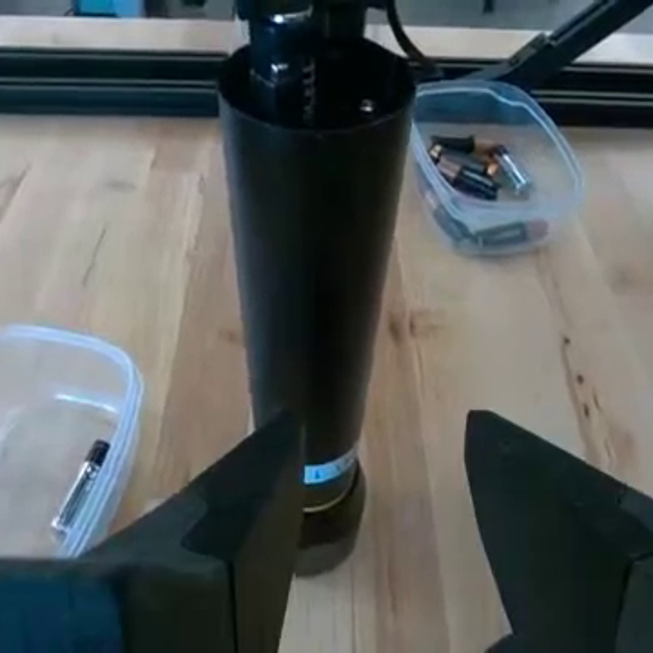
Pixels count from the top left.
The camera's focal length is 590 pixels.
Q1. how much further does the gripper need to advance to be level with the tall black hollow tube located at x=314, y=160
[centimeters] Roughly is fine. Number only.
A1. 2

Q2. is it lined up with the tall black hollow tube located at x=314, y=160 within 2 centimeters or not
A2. Nope.

